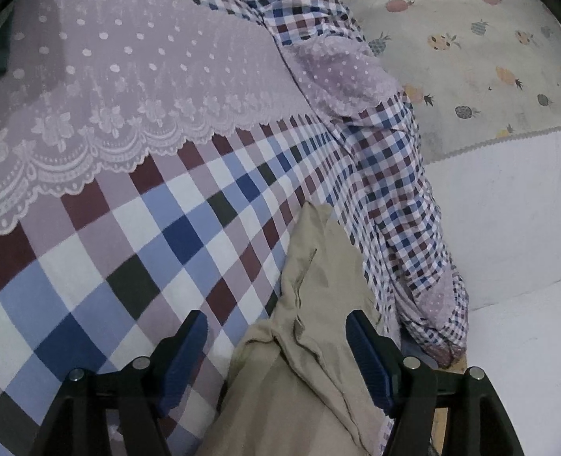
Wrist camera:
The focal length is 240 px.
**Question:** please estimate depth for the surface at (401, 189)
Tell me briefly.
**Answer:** Roughly 62.3 centimeters from the viewpoint.

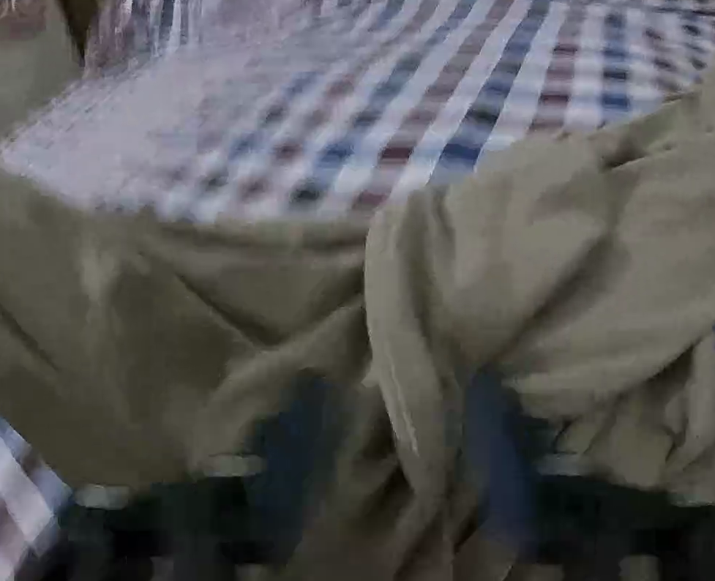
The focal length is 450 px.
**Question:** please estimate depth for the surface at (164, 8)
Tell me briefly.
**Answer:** Roughly 70.8 centimeters from the viewpoint.

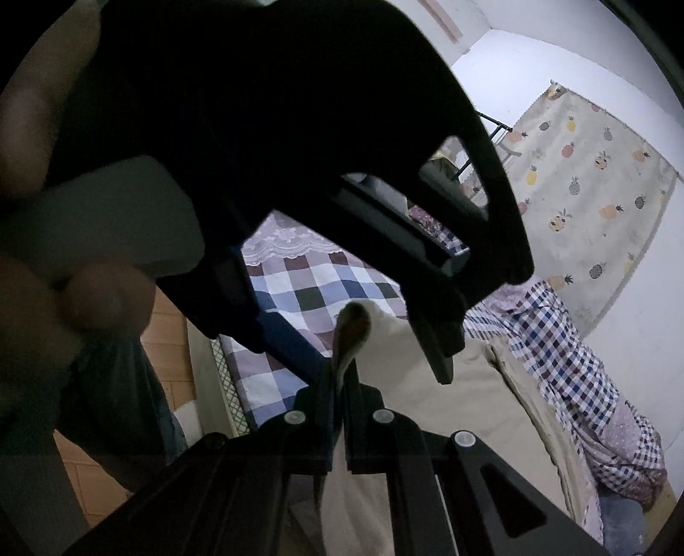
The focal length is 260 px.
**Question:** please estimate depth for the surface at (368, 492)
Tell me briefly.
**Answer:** Roughly 12.0 centimeters from the viewpoint.

